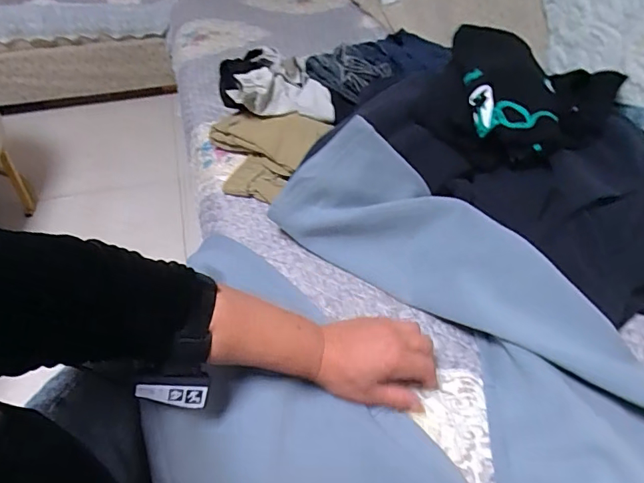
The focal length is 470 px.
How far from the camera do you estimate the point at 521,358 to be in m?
0.494

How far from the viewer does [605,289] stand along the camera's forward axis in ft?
1.712

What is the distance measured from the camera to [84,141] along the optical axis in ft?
5.419

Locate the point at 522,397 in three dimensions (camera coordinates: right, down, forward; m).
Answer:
(0.193, 0.151, 0.474)

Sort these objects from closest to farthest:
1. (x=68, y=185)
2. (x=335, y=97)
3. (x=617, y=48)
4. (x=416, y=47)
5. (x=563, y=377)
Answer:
1. (x=563, y=377)
2. (x=617, y=48)
3. (x=335, y=97)
4. (x=416, y=47)
5. (x=68, y=185)

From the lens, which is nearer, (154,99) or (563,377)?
(563,377)

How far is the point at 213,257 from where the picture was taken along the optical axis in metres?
0.630

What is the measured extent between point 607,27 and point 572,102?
18.6 cm

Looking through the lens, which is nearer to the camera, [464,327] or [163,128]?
[464,327]

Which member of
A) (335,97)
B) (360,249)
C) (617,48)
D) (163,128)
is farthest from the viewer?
(163,128)

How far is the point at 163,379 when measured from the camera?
1.358 feet

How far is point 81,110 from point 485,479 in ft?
5.579

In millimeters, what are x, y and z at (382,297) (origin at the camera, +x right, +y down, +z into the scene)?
(74, 68, 587)

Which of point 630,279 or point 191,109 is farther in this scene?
point 191,109

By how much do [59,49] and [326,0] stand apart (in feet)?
2.933

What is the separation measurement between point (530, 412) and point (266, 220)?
40.3 centimetres

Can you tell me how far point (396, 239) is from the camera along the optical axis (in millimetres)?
612

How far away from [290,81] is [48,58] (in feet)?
3.760

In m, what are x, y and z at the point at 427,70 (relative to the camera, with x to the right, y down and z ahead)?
(0.184, -0.302, 0.848)

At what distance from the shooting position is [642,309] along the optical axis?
1.897 ft

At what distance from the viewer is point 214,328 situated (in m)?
0.407

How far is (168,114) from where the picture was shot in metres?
1.625

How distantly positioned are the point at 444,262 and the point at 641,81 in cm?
36.7
